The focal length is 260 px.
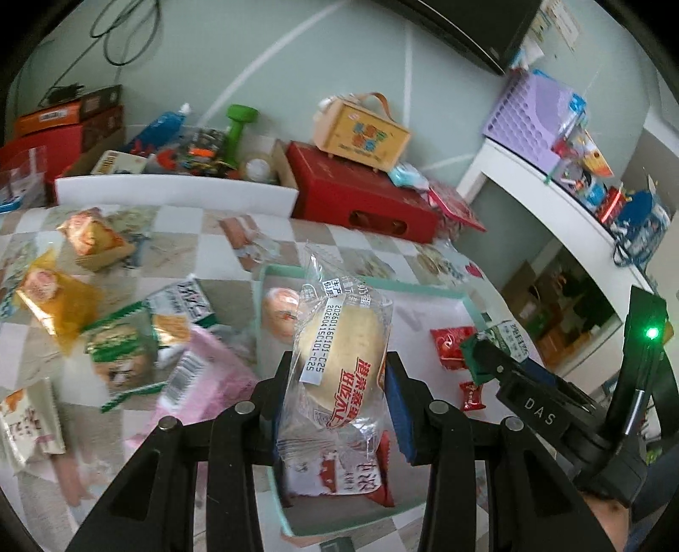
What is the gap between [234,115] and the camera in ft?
1.442

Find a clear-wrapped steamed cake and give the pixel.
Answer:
[340,353]

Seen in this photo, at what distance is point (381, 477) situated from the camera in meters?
0.146

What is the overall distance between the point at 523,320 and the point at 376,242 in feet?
5.357

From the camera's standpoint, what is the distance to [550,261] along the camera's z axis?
4.512 feet

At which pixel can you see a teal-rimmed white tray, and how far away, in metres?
[416, 317], 0.324 metres

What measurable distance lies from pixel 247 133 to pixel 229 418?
2.126 feet

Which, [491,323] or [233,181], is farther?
[491,323]

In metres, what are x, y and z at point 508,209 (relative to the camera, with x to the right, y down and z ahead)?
(0.807, -0.395, 1.003)

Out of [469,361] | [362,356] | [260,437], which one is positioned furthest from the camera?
[469,361]

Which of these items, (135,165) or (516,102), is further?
(516,102)

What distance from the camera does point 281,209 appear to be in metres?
0.381

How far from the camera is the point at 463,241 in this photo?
3.546ft

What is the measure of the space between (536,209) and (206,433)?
78.1 centimetres

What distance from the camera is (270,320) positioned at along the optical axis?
0.740 ft

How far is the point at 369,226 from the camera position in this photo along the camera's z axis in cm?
52.0

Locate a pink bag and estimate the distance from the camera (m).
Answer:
[212,382], 0.135 m

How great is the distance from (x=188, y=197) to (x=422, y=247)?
41.5cm

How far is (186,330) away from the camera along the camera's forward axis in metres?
0.173

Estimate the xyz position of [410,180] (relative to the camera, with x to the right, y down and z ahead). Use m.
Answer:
(0.181, -0.281, 0.597)
